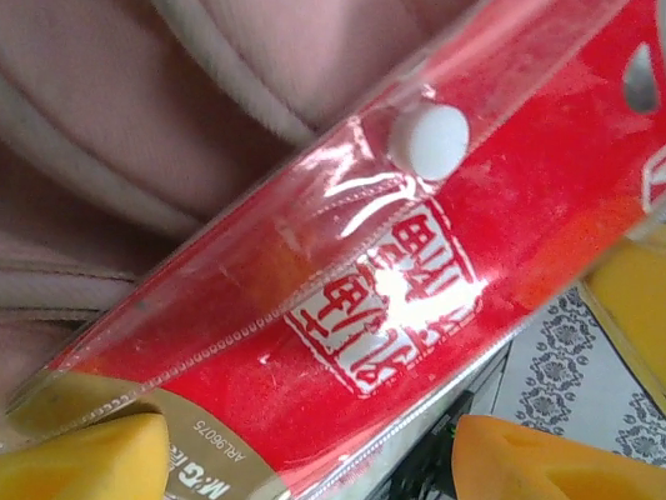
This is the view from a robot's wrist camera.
The range from the camera to pixel (x=234, y=384) is 9.7 cm.
The red packet at pixel (x=439, y=243) appears at a camera distance of 10.1 cm.
The distance between the camera and pixel (x=175, y=421) comes out to 9.4 cm.
The estimated depth of pixel (x=445, y=119) from the camera is 8.6 cm.
The gold strip at pixel (x=220, y=483) appears at a camera distance of 10.8 cm.
In terms of distance to the camera, between pixel (x=269, y=260) and pixel (x=654, y=493) the larger belongs to pixel (x=269, y=260).
